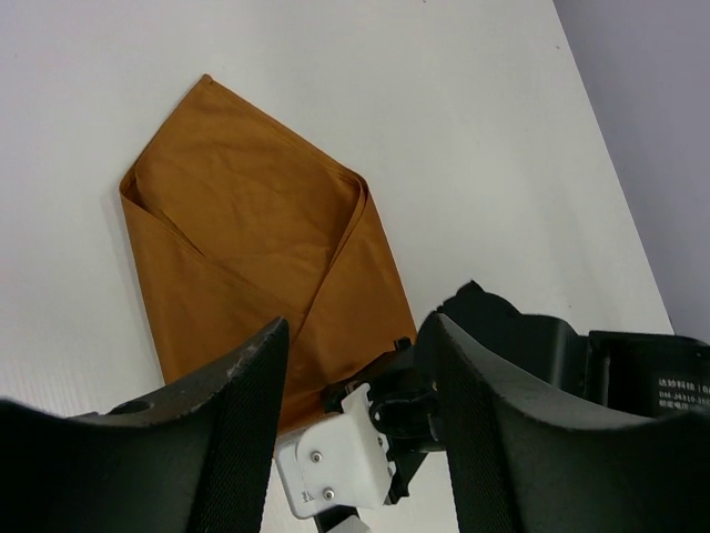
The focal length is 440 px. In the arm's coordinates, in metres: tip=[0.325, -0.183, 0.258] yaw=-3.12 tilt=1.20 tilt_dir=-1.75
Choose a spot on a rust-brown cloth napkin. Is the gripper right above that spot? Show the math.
Rust-brown cloth napkin: pixel (252, 230)
Going straight down, the gripper lands at: (226, 364)
Offset right in the image ≈ 0.013 m
Offset up in the image ≈ 0.119 m
Image right, in the arm's axes = (cos(yaw), sin(yaw)) = (cos(-3.12), sin(-3.12)) = (-1.000, -0.022)
Image up, in the arm's axes = (-sin(yaw), cos(yaw)) = (0.022, -1.000)
Move = offset right * image right + offset up * image up = 0.013 * (-1.000, -0.022) + 0.119 * (0.022, -1.000) = (-0.010, -0.119) m
New position = tip + move = (0.325, -0.183) + (-0.010, -0.119) = (0.315, -0.302) m
Distance to move = sqrt((-0.010)^2 + (-0.119)^2) = 0.119 m
Lined up (within 0.02 m)? 0.119 >= 0.02, so no
